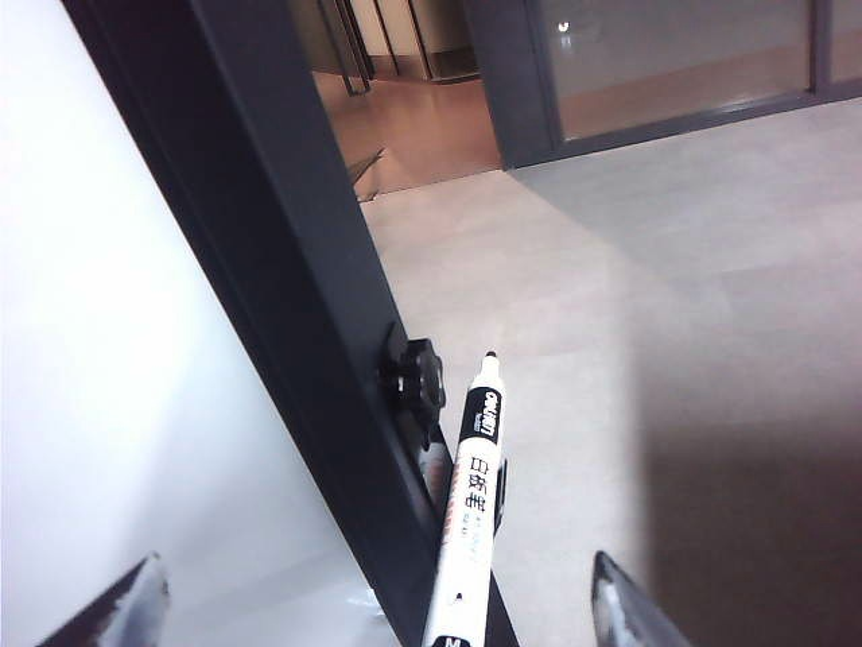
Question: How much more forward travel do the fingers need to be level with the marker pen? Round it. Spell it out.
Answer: four centimetres

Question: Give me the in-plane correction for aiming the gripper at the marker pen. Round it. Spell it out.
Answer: right by one centimetre and down by seven centimetres

